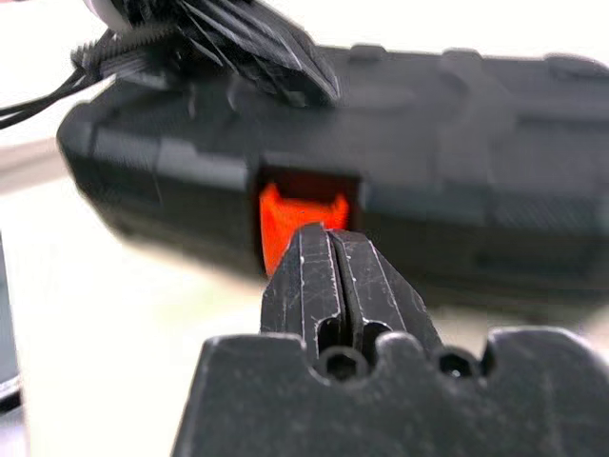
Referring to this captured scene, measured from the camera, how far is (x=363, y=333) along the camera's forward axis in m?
0.061

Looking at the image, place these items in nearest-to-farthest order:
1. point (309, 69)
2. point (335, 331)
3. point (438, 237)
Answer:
point (335, 331), point (438, 237), point (309, 69)

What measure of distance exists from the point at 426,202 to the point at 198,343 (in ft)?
0.338

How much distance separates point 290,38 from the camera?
0.156 meters

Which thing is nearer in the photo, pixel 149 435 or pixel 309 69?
pixel 149 435

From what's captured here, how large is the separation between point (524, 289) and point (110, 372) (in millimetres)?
158

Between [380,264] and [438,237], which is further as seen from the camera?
[438,237]

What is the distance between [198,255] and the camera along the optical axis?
0.181 meters

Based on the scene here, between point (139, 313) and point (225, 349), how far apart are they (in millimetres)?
127

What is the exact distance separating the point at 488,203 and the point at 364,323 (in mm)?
82

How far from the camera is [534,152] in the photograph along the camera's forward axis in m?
0.134

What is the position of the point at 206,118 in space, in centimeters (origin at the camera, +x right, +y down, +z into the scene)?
(-3.8, -4.4, 15.2)

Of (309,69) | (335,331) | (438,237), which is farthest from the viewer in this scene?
(309,69)

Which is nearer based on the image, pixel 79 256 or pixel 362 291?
pixel 362 291

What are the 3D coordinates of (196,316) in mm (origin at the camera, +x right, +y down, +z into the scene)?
(-45, 38, 160)

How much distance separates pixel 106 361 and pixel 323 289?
123 mm

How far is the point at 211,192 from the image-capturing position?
13.6 centimetres

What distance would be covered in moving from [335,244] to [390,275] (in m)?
0.016

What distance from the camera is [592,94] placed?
16.0 cm

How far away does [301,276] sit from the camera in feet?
0.231

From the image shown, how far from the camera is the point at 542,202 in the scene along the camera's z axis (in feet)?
0.401

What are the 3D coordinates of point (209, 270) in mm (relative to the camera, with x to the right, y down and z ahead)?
(-43, 21, 178)

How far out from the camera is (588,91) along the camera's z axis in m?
0.161
